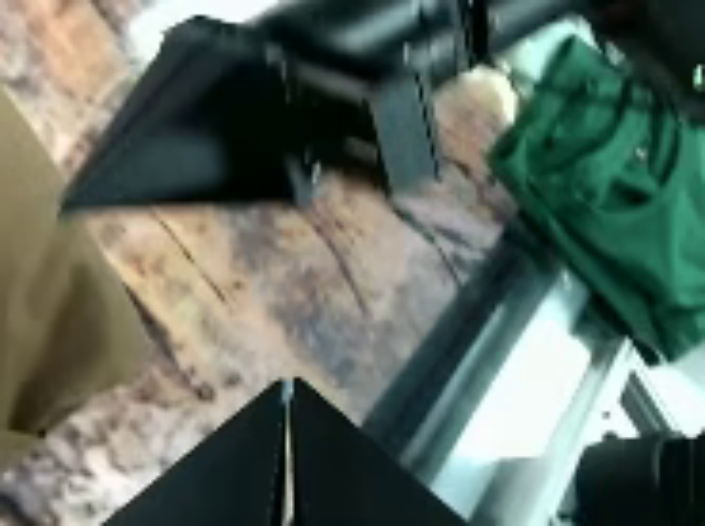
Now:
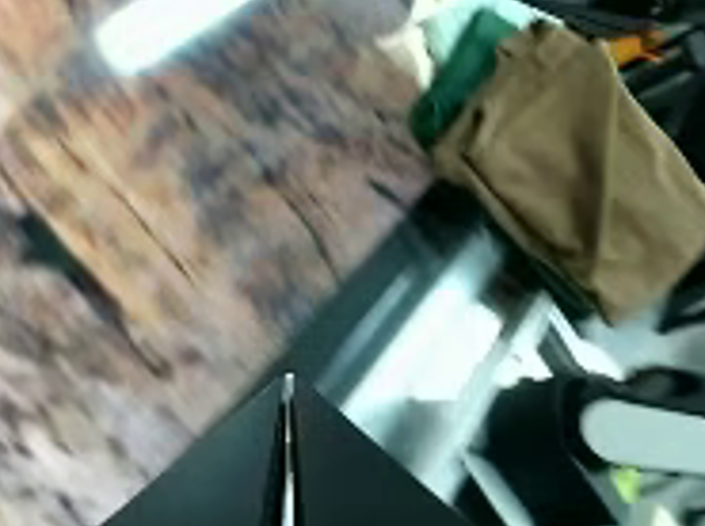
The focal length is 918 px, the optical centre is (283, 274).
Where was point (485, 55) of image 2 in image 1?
[567, 91]
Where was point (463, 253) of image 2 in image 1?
[537, 296]
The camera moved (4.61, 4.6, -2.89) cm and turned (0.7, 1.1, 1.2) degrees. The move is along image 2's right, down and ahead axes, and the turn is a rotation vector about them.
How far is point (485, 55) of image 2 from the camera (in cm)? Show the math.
Same point in image 1: (567, 91)
Lens distortion: small
With the camera's turn undone = (567, 91) rotated by (-0.7, -1.1, -1.2) degrees = (543, 98)
Disparity in x = 543 − 485 = 58 px
Pixels from centre = 543 − 283 = 260 px
Depth = (focal length × move right − pixels from centre × move ahead) ÷ disparity = (918 × 4.61 − 260 × (-2.89)) ÷ 58 = (4231.98 − (-751.4)) ÷ 58 = 4983.38 ÷ 58 = 85.9 cm
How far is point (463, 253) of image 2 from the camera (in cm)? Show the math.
Same point in image 1: (537, 296)
Lens distortion: small
With the camera's turn undone = (537, 296) rotated by (-0.7, -1.1, -1.2) degrees = (519, 302)
Disparity in x = 519 − 463 = 56 px
Pixels from centre = 519 − 283 = 236 px
Depth = (focal length × move right − pixels from centre × move ahead) ÷ disparity = (918 × 4.61 − 236 × (-2.89)) ÷ 56 = (4231.98 − (-682.04)) ÷ 56 = 4914.02 ÷ 56 = 87.8 cm
